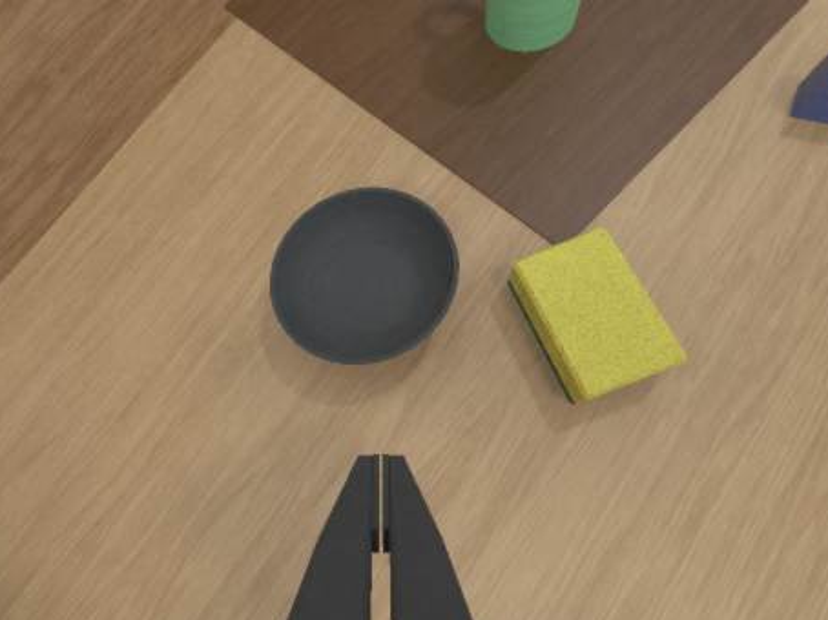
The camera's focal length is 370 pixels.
Prompt: Do the fingers need to come up or go down in the wrist cam's view to aim at the sponge at (591,316)? Answer in a sentence.
Response: To line up on the sponge at (591,316), the camera view shows the gripper should go up.

Prompt: Do the fingers need to come up or go down in the wrist cam's view to aim at the bowl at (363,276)? Answer in a sentence.
Response: To line up on the bowl, the camera view shows the gripper should go up.

Prompt: Do the fingers need to come up or go down in the wrist cam's view to aim at pixel (332,234)? Answer in a sentence.
Response: To line up on pixel (332,234), the camera view shows the gripper should go up.

Prompt: Do the fingers need to come up or go down in the wrist cam's view to aim at pixel (797,177)? Answer in a sentence.
Response: To line up on pixel (797,177), the camera view shows the gripper should go up.

